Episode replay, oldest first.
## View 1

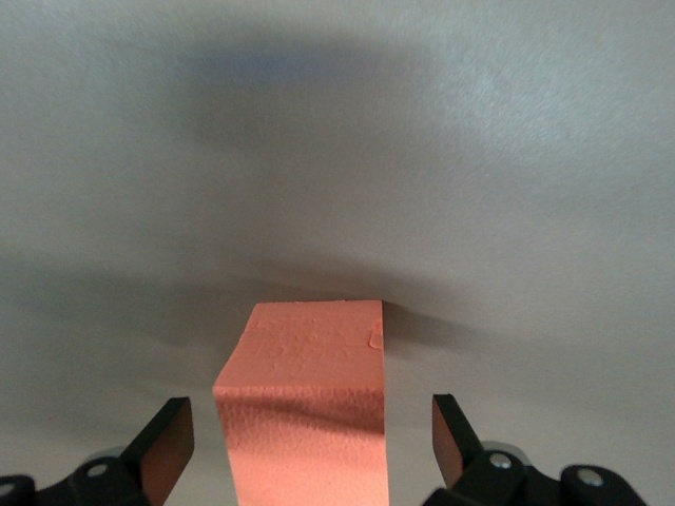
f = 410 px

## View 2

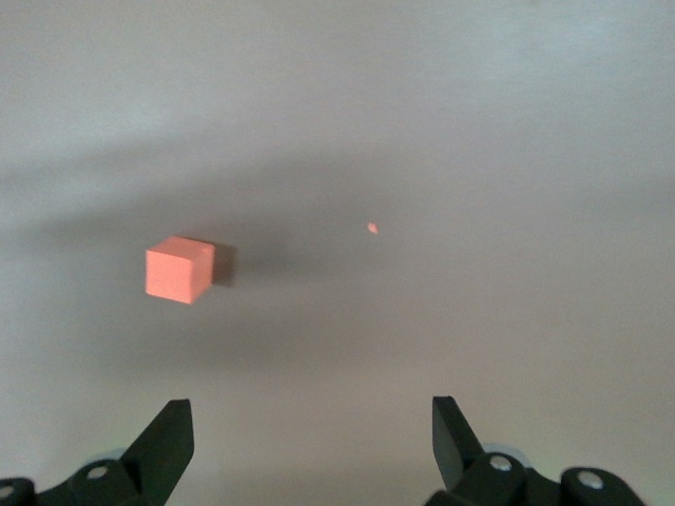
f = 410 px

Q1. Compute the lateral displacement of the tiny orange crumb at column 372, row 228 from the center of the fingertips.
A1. Approximately 0.054 m right.

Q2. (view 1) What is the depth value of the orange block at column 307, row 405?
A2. Estimated at 0.137 m.

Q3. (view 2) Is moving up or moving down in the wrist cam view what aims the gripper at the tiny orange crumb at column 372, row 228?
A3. Up from the camera's view.

